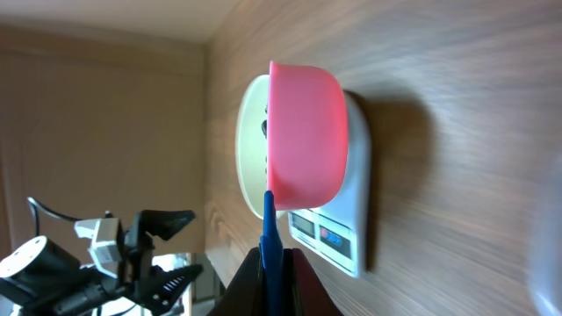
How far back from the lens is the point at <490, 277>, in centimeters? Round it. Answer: 21 centimeters.
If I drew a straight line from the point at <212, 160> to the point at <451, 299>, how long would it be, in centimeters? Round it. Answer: 83 centimeters.
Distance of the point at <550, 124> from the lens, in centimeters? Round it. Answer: 18 centimeters.
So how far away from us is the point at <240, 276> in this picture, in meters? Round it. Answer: 0.07 meters.
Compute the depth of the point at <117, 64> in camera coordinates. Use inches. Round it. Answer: 36 inches.
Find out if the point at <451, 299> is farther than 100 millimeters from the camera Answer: Yes.
